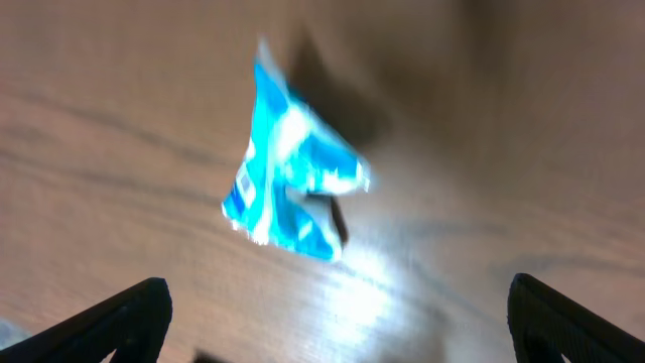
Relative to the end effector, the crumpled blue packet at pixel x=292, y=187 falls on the left.
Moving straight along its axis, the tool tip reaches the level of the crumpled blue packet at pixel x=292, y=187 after thirteen centimetres.
